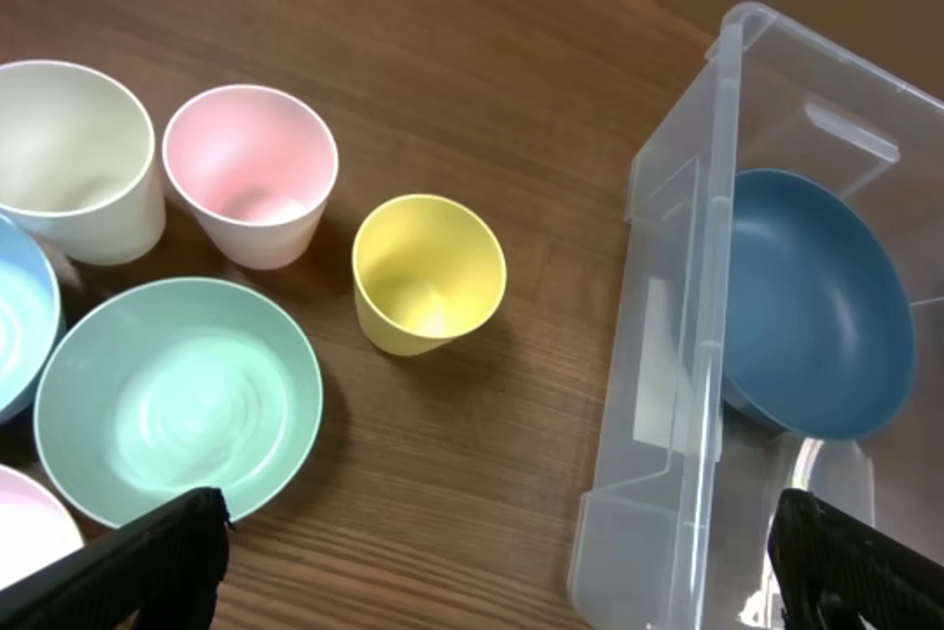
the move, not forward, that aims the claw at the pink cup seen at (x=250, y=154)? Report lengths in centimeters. left 14 centimetres, up 1 centimetre
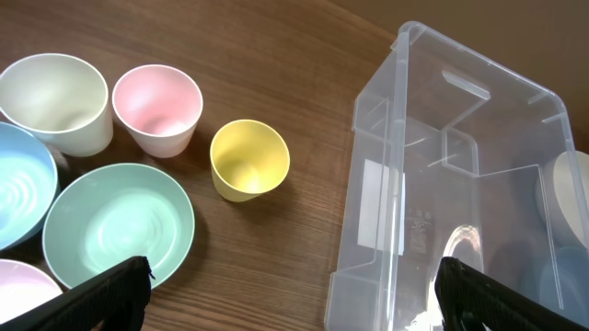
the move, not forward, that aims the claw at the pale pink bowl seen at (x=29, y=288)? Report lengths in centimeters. left 23 centimetres, down 13 centimetres
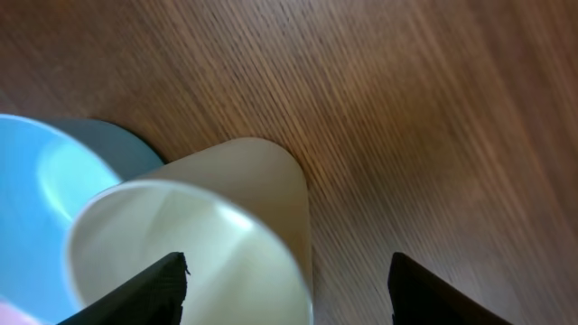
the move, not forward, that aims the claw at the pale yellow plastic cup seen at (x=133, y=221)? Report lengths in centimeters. left 6 centimetres, up 0 centimetres
